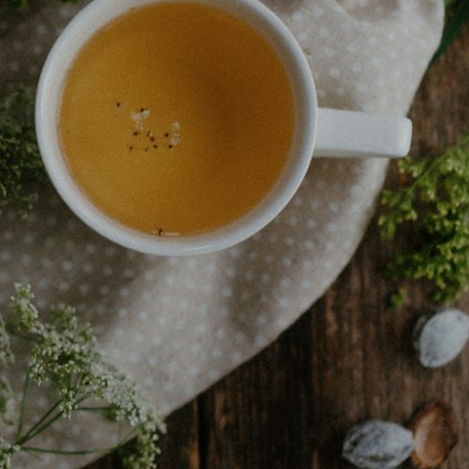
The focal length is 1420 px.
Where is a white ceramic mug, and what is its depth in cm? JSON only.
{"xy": [303, 127], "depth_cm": 44.5}
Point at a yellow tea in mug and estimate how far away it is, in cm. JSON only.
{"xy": [176, 117], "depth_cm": 47.0}
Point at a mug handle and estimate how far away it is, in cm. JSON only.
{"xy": [361, 135], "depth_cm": 44.1}
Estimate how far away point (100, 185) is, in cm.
46.7
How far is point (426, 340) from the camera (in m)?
0.505
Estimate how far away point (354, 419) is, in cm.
51.2
